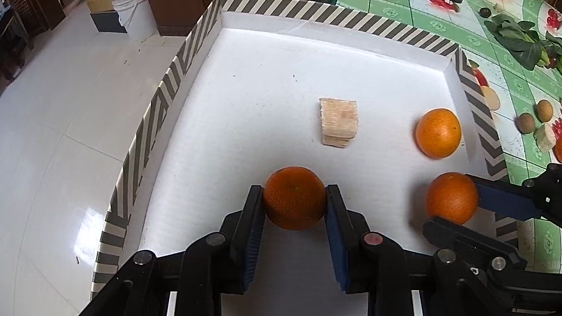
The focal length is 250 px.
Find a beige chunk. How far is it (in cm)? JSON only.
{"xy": [340, 119], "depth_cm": 13.8}
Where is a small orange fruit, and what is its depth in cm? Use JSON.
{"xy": [438, 132], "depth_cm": 13.9}
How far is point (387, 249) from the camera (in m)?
0.070
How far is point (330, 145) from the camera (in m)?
0.154
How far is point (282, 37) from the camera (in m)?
0.202
